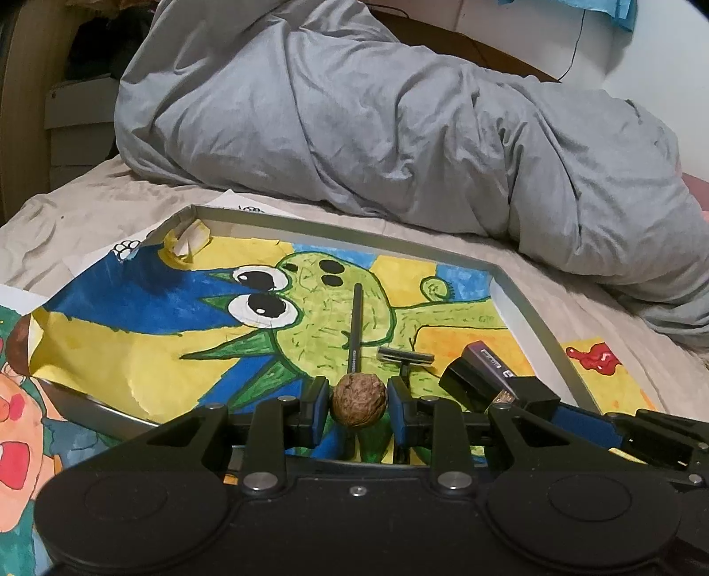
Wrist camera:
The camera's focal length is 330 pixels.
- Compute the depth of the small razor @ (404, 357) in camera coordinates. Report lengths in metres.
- Approx. 0.230 metres
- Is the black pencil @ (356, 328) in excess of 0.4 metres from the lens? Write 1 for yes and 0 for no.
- 0
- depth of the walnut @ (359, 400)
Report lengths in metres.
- Approx. 0.144 metres
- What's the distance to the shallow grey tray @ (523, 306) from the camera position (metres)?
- Approx. 0.305 metres
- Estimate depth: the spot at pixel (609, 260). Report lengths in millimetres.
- Approx. 391 millimetres
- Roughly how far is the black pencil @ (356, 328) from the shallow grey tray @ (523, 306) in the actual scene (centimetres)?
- Approx. 17.7 centimetres
